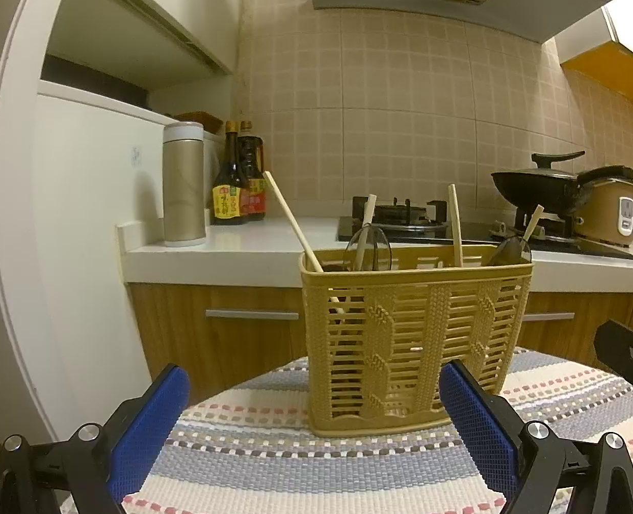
Prompt: So how far away from us is the white counter @ column 239, row 258 in this picture, in centimeters?
Response: 42.6

Prompt: What's the depth to the tan woven plastic utensil basket @ column 412, row 344, in centimeters?
Response: 21.2

Prompt: How far back from the lens is the metal flask @ column 184, row 185, in centimeters?
Response: 45.8

Prompt: Looking at this photo, would you say the point at column 485, row 431 is nearer to the camera than the striped mat @ column 315, row 492? (yes/no)
Response: yes

Prompt: What depth would a depth sensor at the camera report for the point at column 554, row 101, in centimeters?
Response: 83.1

Prompt: How far away from the viewer does the point at column 355, row 398 sit, in centimeters?
Response: 22.7

Prompt: How far is the point at column 104, row 379 from where the picture was taken, in centimeters?
Response: 37.5

Prompt: So how far away from us is the point at column 173, row 270 in this picture, in centimeters?
Response: 43.9

